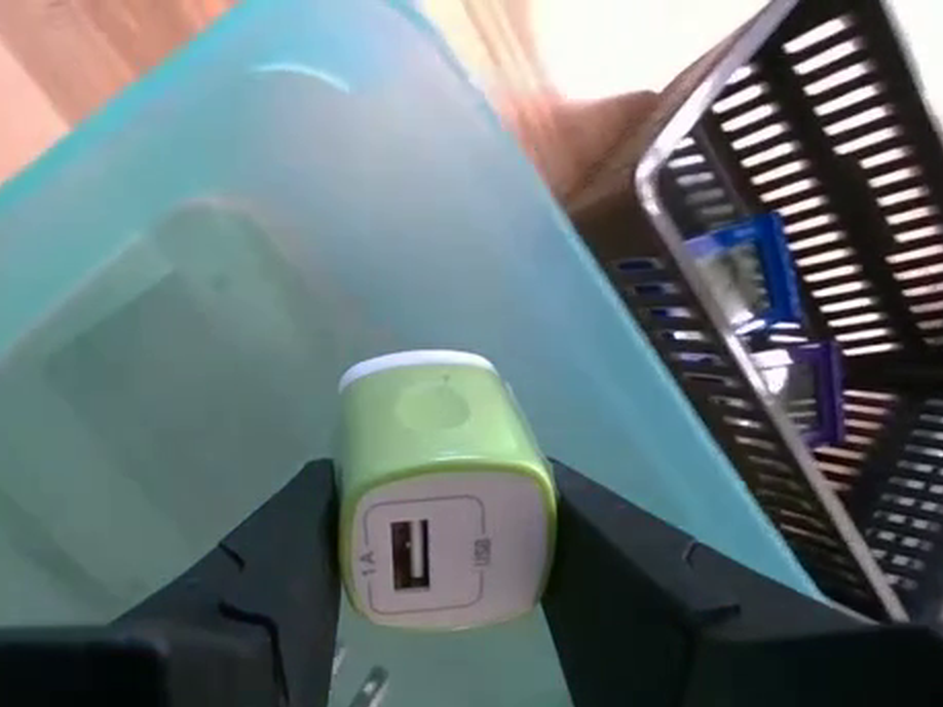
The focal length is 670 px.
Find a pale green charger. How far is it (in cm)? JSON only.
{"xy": [440, 490], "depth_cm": 8.5}
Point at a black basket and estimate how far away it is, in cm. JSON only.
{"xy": [863, 268], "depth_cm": 21.3}
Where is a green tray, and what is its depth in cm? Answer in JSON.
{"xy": [21, 391], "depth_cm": 12.3}
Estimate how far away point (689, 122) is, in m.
0.13
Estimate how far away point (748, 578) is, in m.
0.07
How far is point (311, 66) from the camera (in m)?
0.15
